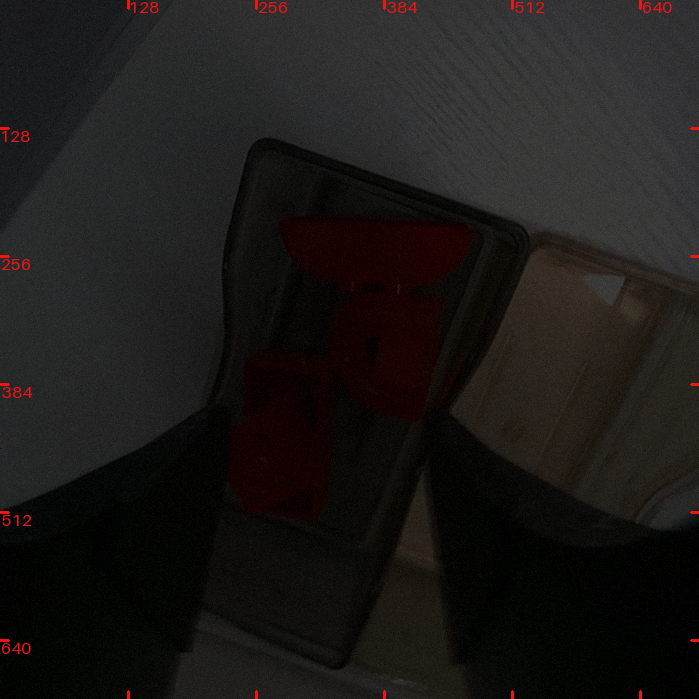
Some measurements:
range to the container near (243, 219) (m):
0.16
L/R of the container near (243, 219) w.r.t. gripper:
left
